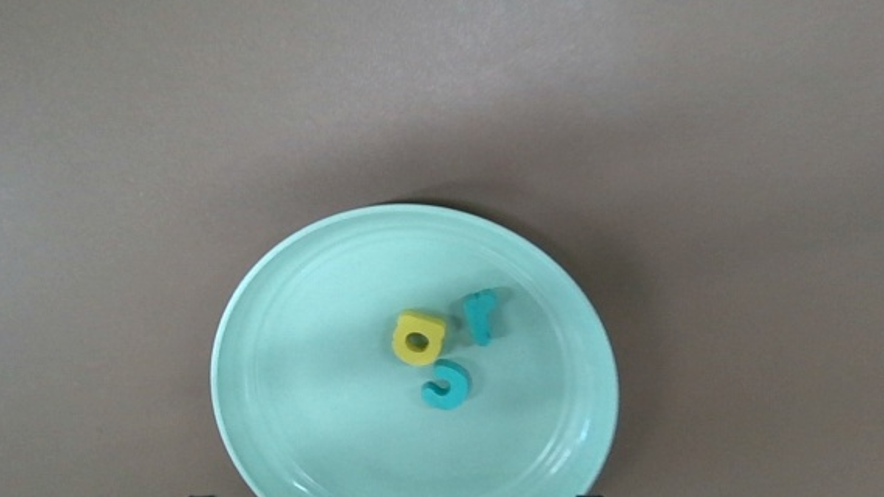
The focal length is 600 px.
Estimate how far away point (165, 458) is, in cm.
34.0
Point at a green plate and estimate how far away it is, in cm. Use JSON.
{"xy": [395, 480], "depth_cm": 32.2}
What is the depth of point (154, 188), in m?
0.294
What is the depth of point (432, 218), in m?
0.266
